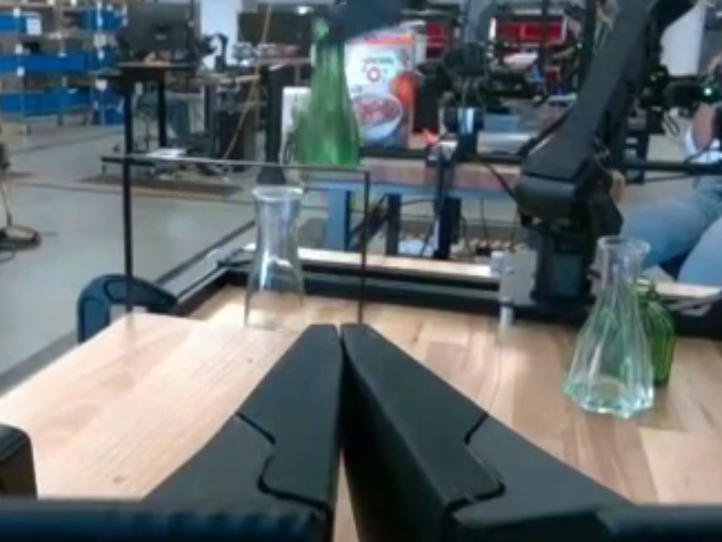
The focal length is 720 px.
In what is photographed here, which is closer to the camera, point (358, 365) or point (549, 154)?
point (358, 365)

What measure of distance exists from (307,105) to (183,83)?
464.7 centimetres

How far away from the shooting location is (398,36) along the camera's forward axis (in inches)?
77.07

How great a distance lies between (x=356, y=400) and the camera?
0.088 metres

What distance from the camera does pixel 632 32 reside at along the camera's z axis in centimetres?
74.2

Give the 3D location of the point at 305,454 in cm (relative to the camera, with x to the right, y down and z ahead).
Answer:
(-0.5, 1.7, 6.6)

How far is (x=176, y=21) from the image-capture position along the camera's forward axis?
192.52 inches

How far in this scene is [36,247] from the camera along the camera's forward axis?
4.000m

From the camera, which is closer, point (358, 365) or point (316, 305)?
point (358, 365)

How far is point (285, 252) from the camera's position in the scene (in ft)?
2.193

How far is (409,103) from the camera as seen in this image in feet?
6.560

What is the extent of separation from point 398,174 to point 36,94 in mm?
4169

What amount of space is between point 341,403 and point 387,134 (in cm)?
199.1

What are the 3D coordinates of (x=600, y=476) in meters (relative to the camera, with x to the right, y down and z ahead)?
(0.154, 0.133, 0.494)

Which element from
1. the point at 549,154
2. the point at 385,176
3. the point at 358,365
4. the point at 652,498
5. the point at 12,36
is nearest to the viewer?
the point at 358,365

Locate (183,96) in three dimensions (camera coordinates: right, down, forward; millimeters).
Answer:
(-1282, -1255, 5021)

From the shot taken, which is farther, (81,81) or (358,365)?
(81,81)

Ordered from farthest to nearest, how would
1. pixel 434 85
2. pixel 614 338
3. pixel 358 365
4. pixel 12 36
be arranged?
pixel 12 36, pixel 434 85, pixel 614 338, pixel 358 365

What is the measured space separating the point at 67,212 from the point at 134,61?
1164 millimetres

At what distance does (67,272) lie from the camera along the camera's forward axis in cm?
364.4

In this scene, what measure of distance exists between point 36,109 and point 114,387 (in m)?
5.263

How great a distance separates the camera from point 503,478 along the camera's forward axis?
0.211 feet

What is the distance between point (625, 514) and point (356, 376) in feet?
0.167
